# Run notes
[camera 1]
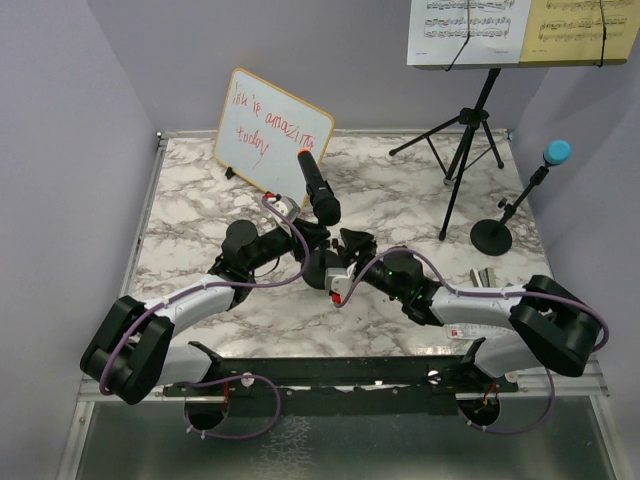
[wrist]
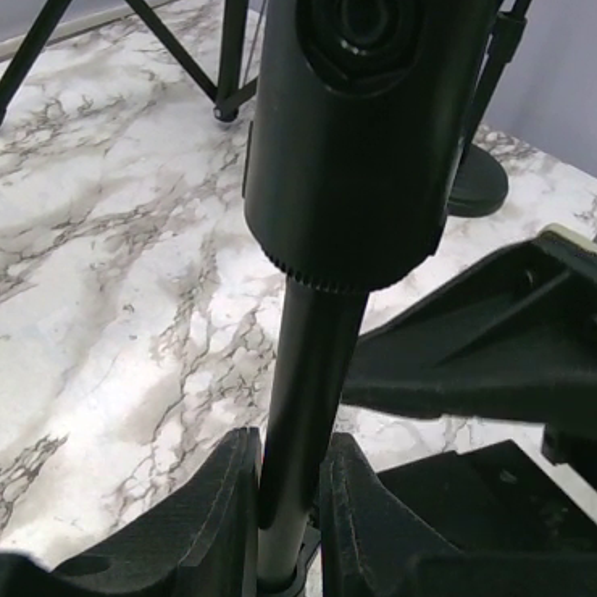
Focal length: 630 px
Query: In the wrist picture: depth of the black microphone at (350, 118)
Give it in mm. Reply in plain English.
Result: The range from the camera to the black microphone at (350, 118) is 63 mm.
